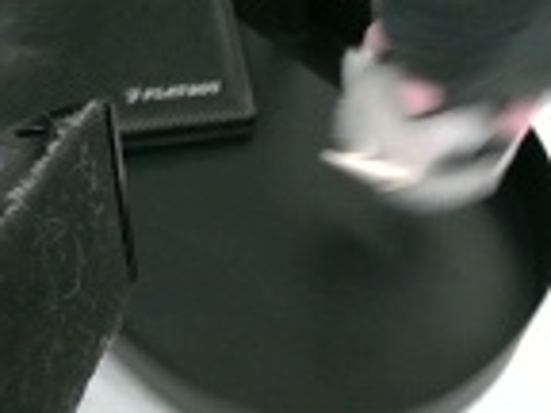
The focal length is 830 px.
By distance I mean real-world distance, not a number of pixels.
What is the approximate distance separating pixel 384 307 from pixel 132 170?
102 millimetres

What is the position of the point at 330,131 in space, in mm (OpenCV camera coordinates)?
(22, -28, 312)

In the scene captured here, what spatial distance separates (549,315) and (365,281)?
63 millimetres

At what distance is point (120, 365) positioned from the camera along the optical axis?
250 mm

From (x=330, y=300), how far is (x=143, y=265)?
6.3cm

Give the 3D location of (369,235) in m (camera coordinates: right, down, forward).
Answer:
(0.033, 0.010, 0.287)

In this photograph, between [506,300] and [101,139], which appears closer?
[101,139]

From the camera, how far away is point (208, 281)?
10.91 inches

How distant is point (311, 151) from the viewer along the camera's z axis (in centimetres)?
30.7

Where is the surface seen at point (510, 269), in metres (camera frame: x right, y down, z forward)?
(0.079, 0.021, 0.272)

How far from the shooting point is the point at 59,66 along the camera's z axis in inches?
12.05

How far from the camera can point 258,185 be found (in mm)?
298

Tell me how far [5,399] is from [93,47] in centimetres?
24.7

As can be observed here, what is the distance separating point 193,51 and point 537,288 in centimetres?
15.1

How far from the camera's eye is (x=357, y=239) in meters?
0.287

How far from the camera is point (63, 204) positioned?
0.093 meters

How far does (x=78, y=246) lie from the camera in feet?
0.316

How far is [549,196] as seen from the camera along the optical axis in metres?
0.265
